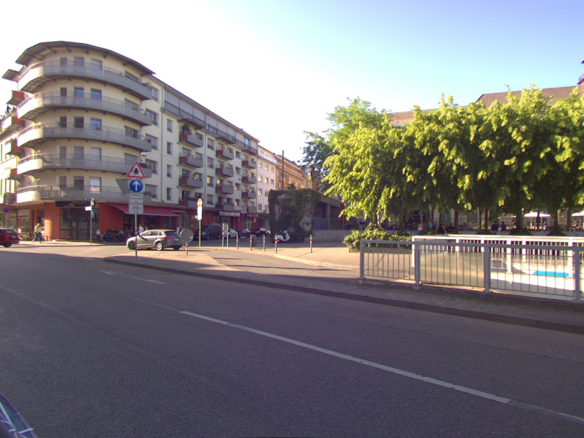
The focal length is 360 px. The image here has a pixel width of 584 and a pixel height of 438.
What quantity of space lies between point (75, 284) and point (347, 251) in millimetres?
13813

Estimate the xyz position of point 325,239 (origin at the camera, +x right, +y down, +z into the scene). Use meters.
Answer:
(3.10, 1.84, 34.28)

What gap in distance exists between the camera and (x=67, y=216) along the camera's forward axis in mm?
41480

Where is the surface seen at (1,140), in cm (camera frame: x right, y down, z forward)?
(-3900, -1025, 4807)

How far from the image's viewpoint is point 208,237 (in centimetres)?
4487

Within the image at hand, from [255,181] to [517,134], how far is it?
56.3 metres

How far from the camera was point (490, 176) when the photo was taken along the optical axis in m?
16.7

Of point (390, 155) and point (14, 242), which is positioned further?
point (14, 242)

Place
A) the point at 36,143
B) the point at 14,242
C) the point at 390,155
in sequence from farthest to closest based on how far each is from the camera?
the point at 36,143, the point at 14,242, the point at 390,155

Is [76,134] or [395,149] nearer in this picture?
[395,149]

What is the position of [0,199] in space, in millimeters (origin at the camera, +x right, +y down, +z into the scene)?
(-38649, -2579, 47604)

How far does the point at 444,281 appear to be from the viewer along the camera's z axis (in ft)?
25.0

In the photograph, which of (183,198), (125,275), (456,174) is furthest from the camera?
(183,198)

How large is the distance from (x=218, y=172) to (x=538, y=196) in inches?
1837

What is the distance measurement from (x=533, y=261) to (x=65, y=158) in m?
36.2

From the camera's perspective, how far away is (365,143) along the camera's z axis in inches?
772

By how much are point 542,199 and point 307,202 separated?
2093cm

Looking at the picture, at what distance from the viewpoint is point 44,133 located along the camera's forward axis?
33291 mm

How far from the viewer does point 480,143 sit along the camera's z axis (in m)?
16.3

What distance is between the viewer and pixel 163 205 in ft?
141

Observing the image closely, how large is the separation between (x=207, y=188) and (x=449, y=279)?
49804mm

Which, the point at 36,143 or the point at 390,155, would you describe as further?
the point at 36,143

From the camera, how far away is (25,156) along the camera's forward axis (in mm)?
39802
